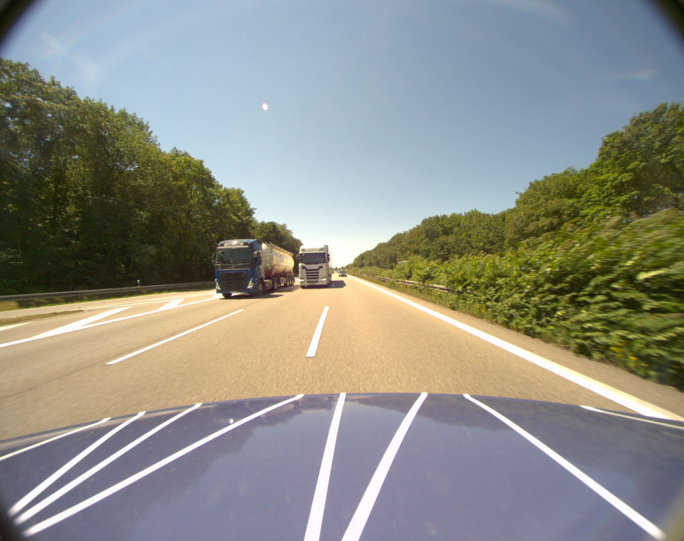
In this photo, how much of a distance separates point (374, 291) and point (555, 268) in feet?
41.6

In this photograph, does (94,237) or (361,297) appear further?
(94,237)

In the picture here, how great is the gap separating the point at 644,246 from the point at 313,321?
24.3 ft

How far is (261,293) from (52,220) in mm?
25735

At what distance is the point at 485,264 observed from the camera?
788 cm

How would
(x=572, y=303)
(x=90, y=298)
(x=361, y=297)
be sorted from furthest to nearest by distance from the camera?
(x=90, y=298) → (x=361, y=297) → (x=572, y=303)

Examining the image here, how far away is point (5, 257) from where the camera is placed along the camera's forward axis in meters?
18.3

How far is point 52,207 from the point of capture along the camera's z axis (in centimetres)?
2402

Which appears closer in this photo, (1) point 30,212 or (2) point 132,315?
(2) point 132,315

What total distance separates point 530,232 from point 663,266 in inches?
1651

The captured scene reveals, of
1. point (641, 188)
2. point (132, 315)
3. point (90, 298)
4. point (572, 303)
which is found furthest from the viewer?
point (641, 188)

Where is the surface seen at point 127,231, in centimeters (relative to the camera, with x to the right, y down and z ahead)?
(-2550, -490, 2830)

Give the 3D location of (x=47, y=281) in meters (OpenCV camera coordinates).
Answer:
(-25.83, 0.72, 20.93)

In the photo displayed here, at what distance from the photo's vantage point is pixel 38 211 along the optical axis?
926 inches

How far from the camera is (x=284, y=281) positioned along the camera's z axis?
22256 mm

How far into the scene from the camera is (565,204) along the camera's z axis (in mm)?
33512

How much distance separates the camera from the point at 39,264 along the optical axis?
21.3 metres

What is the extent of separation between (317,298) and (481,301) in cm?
921

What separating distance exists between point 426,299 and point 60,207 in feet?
130

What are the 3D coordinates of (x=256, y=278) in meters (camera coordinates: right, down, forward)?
(-5.38, 0.33, 14.86)

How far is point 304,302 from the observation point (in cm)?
1281

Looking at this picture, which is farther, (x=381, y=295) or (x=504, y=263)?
(x=381, y=295)

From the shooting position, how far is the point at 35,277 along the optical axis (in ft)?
64.9
